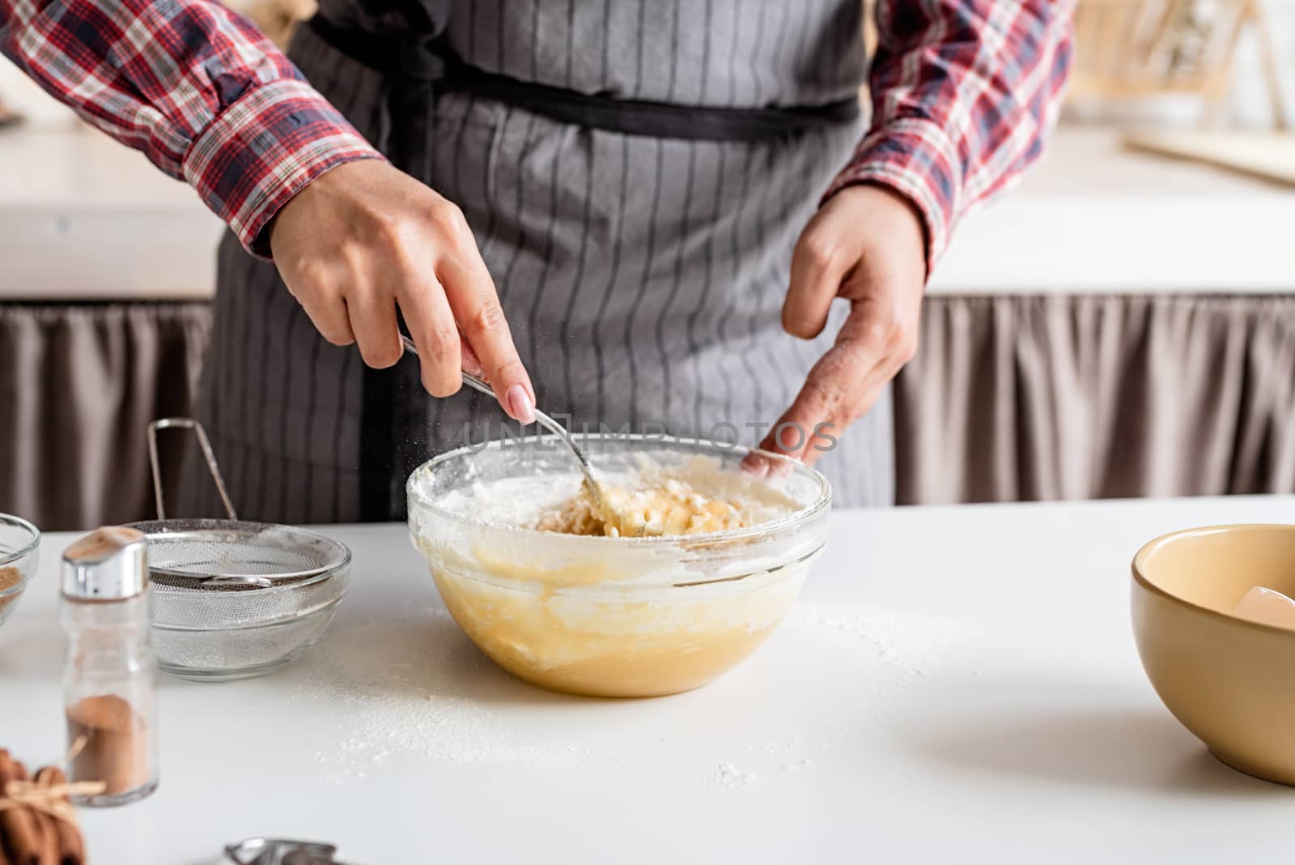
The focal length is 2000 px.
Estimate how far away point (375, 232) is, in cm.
109.5
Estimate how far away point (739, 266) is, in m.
1.501
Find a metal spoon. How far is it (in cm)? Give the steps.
Pixel: (543, 423)
Opposite edges: (401, 334), (602, 500)
Span in the image = sqrt((602 - 401)**2 + (500 - 334)**2) = 261 px
True span ~ 15.0 cm
Depth = focal length * true span / span in the image = 2000 * 15.0 / 261 = 114.9 cm
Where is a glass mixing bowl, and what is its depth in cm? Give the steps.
Pixel: (613, 577)
Opposite edges: (414, 543), (800, 585)
Span in the image = sqrt((800 - 414)**2 + (585 - 543)**2) = 388 px
True span ~ 20.5 cm
Depth = focal length * true span / span in the image = 2000 * 20.5 / 388 = 105.7 cm
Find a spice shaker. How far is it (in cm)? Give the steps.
Pixel: (109, 666)
Opposite edges: (104, 529), (114, 803)
Span in the image = sqrt((114 - 104)**2 + (803 - 529)**2) = 274 px
True span ~ 12.5 cm
Depth = focal length * true span / span in the image = 2000 * 12.5 / 274 = 91.2 cm
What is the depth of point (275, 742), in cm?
100.9
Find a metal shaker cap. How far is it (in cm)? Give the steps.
Pixel: (107, 564)
Opposite edges: (64, 581), (146, 551)
Span in the image = sqrt((146 - 64)**2 + (581 - 551)**2) = 87 px
True span ~ 4.0 cm
Depth = focal length * true span / span in the image = 2000 * 4.0 / 87 = 92.0 cm
